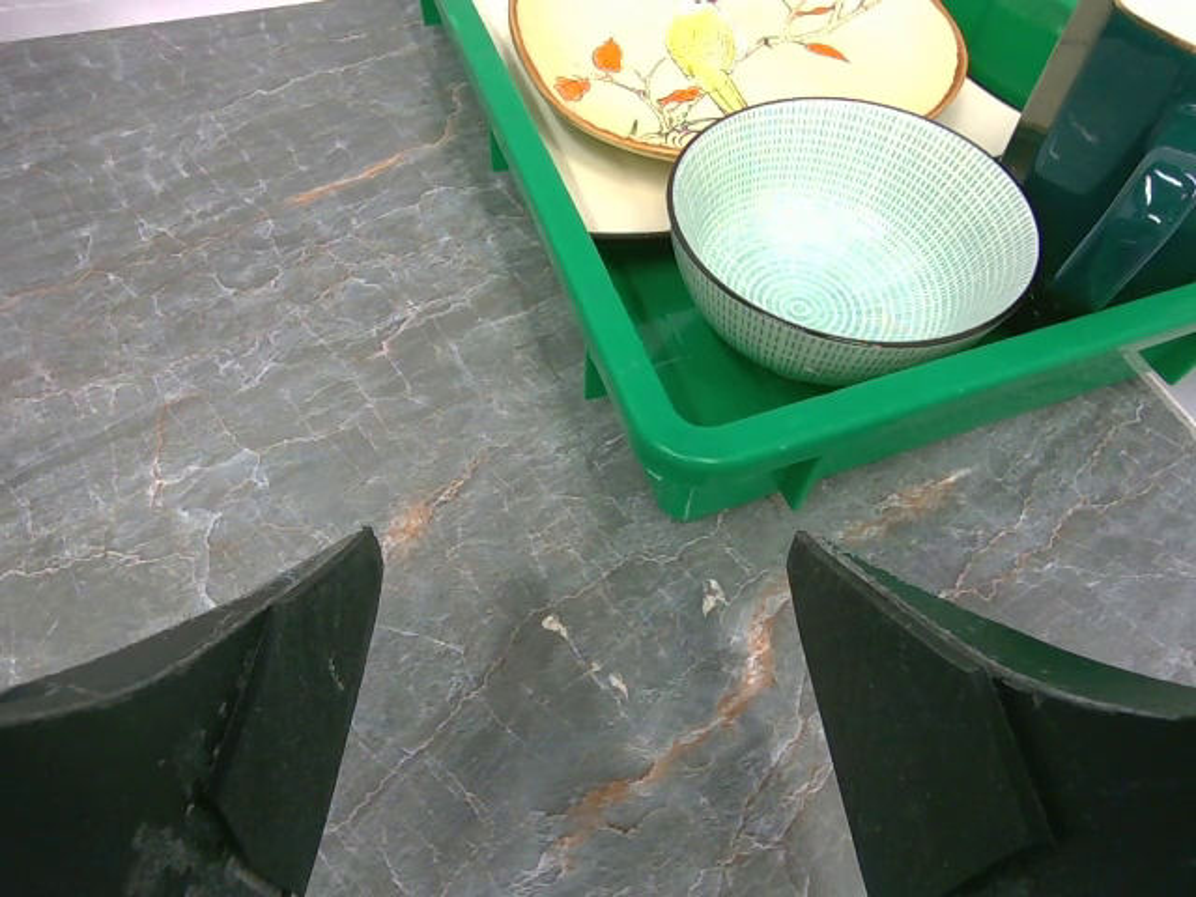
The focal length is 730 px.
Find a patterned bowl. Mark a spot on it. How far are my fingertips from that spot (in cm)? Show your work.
Where the fingertips would meet: pixel (585, 552), depth ≈ 14.9 cm
Patterned bowl: pixel (853, 242), depth ≈ 25.9 cm
Ahead = object depth - fingertip depth = 25.9 - 14.9 = 11.0 cm
Right of the fingertips ≈ 9.4 cm
Down from the fingertips ≈ -9.5 cm
Straight-line distance = √(ahead² + right² + down²) = √(11.0² + 9.4² + (-9.5)²) = 17.3 cm
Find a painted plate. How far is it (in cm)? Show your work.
Pixel: (641, 73)
Edge pixels: (531, 79), (965, 79)
Span in pixels = 965 - 531 = 434 px
True span ≈ 17.9 cm
Depth = focal length × true span / span in pixels = 730 × 17.9 / 434 = 30.1 cm
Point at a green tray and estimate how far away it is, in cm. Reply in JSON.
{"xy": [724, 434], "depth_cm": 17.5}
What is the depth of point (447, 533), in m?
0.228
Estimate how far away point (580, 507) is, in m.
0.234
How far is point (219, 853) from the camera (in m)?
0.085
